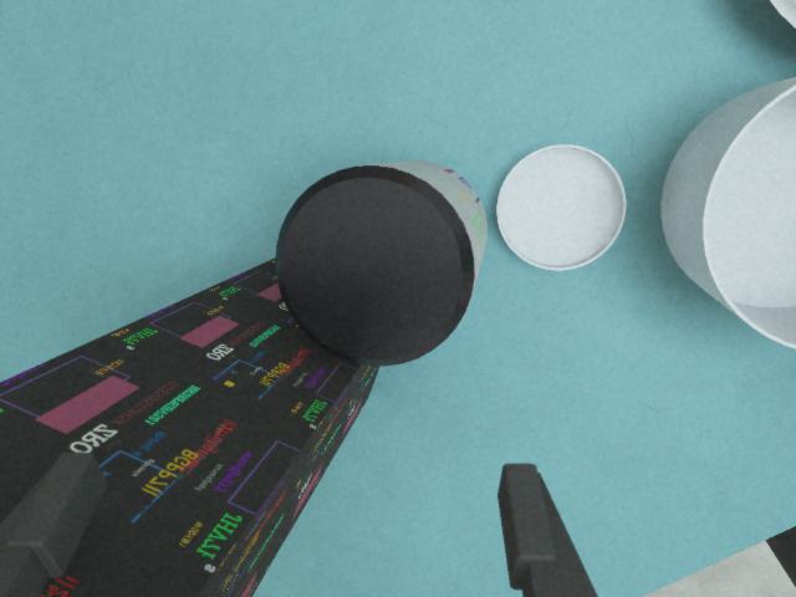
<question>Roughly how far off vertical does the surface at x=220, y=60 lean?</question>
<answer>90 deg</answer>
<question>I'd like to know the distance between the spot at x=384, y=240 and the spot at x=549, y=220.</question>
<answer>12.4 centimeters</answer>
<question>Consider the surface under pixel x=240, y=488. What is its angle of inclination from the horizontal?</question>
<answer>90 deg</answer>
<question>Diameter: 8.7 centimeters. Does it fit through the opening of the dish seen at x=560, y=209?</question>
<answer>No</answer>
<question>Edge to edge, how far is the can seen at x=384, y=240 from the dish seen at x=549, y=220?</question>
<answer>0.6 centimeters</answer>
